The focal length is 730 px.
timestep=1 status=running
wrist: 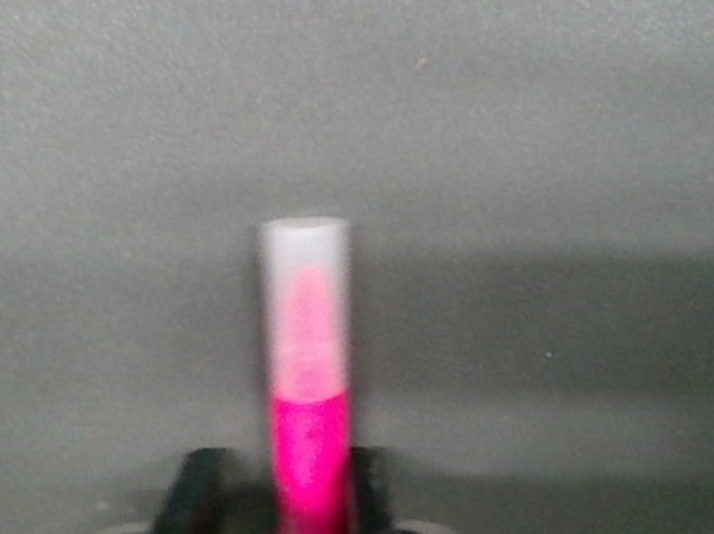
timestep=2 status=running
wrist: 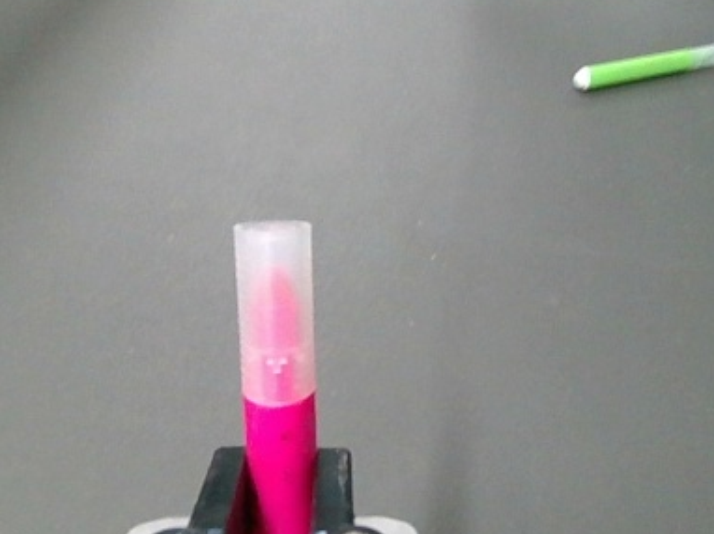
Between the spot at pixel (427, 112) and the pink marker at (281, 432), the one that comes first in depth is the pink marker at (281, 432).
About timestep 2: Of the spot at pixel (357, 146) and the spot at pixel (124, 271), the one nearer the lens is the spot at pixel (124, 271).
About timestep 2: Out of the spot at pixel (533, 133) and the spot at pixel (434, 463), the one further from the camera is the spot at pixel (533, 133).
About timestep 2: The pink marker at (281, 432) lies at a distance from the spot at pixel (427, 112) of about 41 centimetres.
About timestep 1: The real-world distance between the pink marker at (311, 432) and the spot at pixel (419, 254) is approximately 4 centimetres.
